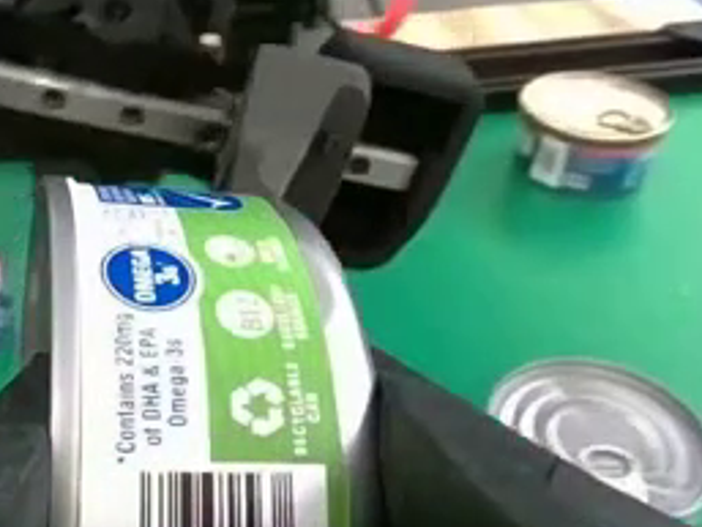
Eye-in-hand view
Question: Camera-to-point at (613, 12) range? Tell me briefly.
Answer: Roughly 82.2 centimetres.

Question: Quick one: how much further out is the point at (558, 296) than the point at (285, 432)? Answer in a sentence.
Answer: The point at (558, 296) is farther by 42.6 centimetres.

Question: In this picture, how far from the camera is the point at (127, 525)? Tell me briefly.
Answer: 7.8 centimetres from the camera.

